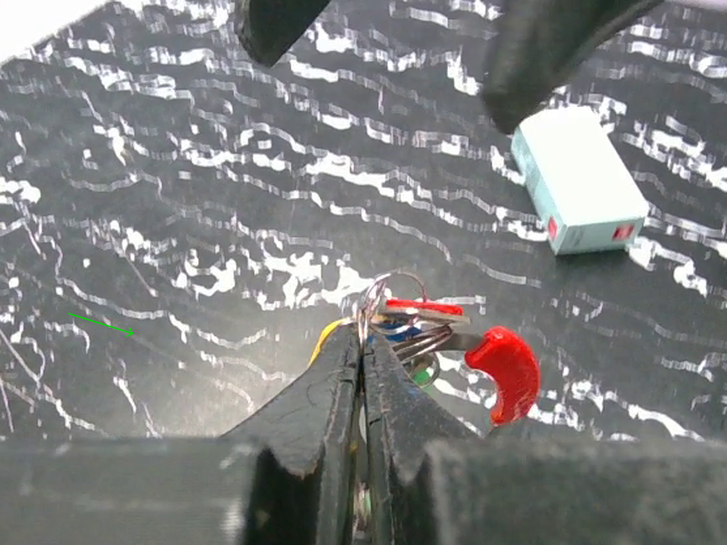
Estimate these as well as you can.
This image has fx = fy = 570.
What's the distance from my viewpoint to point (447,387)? ~0.321 metres
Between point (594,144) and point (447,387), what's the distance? ~0.210 metres
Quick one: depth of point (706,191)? ~0.410 metres
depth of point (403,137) ~0.463 metres
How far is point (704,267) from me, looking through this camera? ~0.366 metres
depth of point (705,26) ~0.554 metres
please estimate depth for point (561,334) ~0.339 metres
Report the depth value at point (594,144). ~0.397 metres
